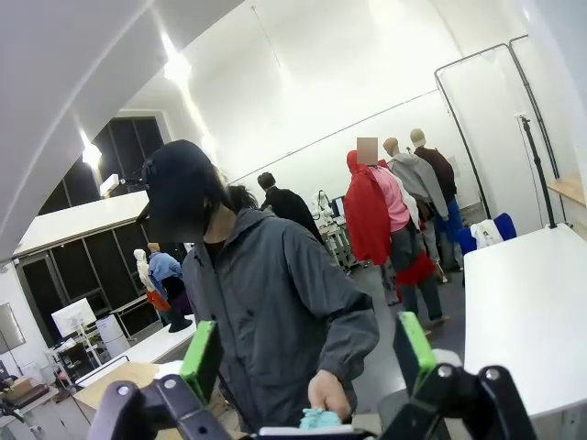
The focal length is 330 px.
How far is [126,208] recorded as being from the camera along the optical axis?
20.707 ft

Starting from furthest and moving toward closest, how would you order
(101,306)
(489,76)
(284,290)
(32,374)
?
(101,306)
(32,374)
(489,76)
(284,290)

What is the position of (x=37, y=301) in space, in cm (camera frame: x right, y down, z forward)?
(-488.5, 139.7, 482.9)

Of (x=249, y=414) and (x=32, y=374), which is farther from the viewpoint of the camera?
(x=32, y=374)

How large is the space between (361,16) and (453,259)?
3551 mm

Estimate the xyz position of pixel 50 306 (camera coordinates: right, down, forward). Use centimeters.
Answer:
(-469.1, 152.3, 503.6)

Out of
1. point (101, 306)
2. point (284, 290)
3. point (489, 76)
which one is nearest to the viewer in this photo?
point (284, 290)

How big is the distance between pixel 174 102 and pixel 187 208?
6.405 metres

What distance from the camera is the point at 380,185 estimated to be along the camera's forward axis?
240.2cm

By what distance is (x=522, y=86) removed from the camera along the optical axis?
259.4 centimetres

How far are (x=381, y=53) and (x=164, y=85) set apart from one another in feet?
14.707

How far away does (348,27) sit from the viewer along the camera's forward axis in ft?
13.699

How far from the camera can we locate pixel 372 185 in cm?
234.5

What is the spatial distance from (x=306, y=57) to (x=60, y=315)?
553.1 cm

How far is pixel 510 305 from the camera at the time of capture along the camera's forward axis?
90.7 cm

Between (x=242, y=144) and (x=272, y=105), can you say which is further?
(x=242, y=144)

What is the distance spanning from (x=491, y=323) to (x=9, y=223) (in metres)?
3.105

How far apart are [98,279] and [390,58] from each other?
21.757 feet

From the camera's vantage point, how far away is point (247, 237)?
0.802m

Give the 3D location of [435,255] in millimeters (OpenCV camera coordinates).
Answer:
(1431, 281, 3154)

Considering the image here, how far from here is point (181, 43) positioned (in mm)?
1360

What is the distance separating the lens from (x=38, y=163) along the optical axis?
1.530 m
